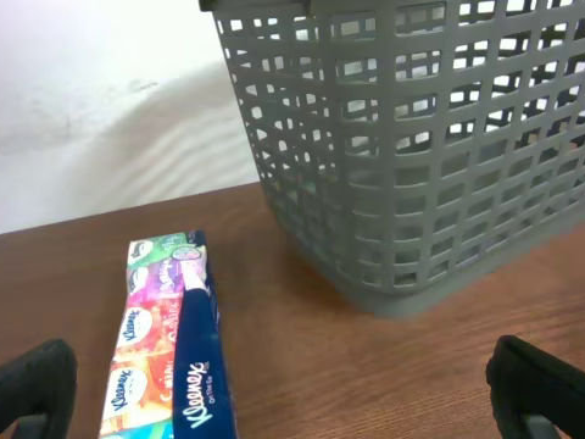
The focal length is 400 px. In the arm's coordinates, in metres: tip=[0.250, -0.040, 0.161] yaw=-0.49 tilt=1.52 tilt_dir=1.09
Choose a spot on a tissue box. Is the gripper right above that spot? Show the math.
Tissue box: at (167, 400)
Spot straight below the gripper: below the image
Gap right in the image ≈ -0.089 m
Gap up in the image ≈ 0.084 m
Image right, in the arm's axes = (cos(yaw), sin(yaw)) = (cos(-0.49), sin(-0.49)) = (0.882, -0.471)
Image up, in the arm's axes = (-sin(yaw), cos(yaw)) = (0.471, 0.882)
Move = gap right × image right + gap up × image up = -0.089 × (0.882, -0.471) + 0.084 × (0.471, 0.882) = (-0.039, 0.116) m
Goal = tip + move = (0.250, -0.040) + (-0.039, 0.116) = (0.211, 0.076) m
Length of the move = √((-0.039)² + 0.116²) = 0.122 m
Lined up (within 0.02 m)? 0.122 ≥ 0.02, so no
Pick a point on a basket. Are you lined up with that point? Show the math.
Basket: at (446, 115)
Spot straight below the gripper: below the image
Gap right in the image ≈ 0.089 m
Gap up in the image ≈ 0.167 m
Image right, in the arm's axes = (cos(yaw), sin(yaw)) = (cos(-0.49), sin(-0.49)) = (0.882, -0.471)
Image up, in the arm's axes = (-sin(yaw), cos(yaw)) = (0.471, 0.882)
Move = gap right × image right + gap up × image up = 0.089 × (0.882, -0.471) + 0.167 × (0.471, 0.882) = (0.157, 0.105) m
Goal = tip + move = (0.250, -0.040) + (0.157, 0.105) = (0.407, 0.065) m
Length of the move = √(0.157² + 0.105²) = 0.189 m
Lined up (within 0.02 m)? 0.189 ≥ 0.02, so no
